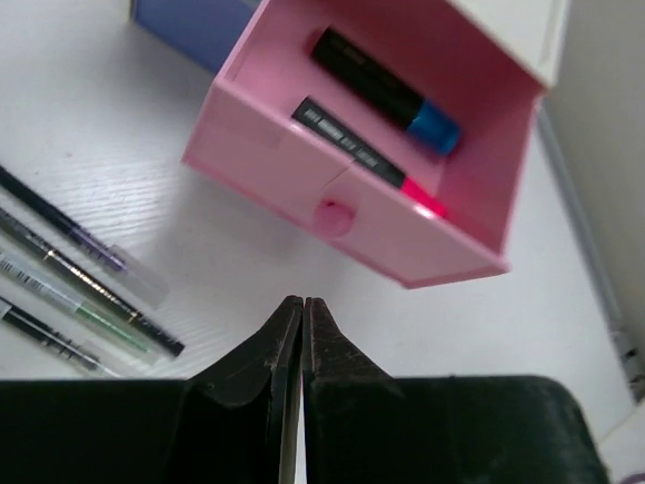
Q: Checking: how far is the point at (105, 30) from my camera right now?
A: 0.296 m
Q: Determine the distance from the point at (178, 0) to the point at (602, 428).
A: 0.537 m
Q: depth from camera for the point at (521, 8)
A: 0.245 m
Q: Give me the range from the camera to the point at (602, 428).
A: 0.439 m
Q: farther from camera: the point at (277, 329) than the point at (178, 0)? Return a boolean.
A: false
